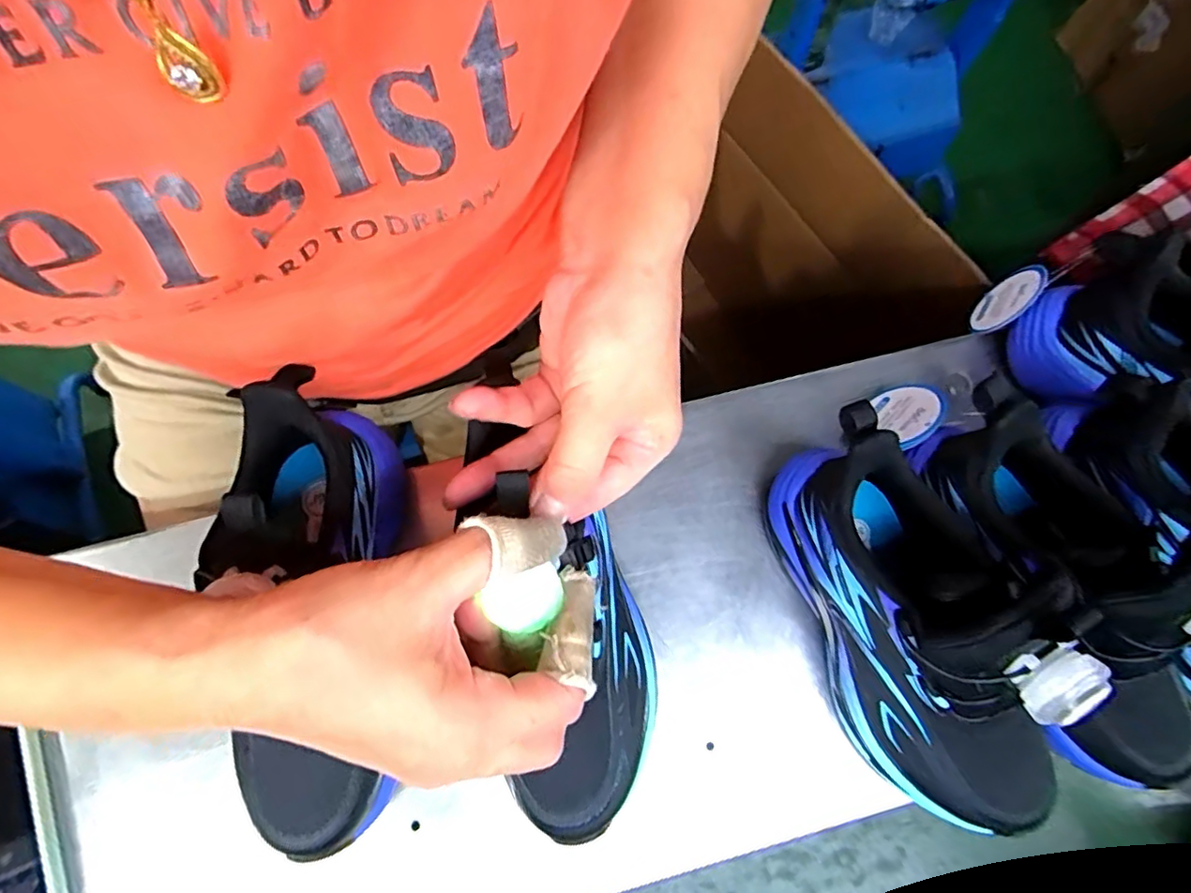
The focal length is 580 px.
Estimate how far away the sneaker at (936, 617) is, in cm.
26.7
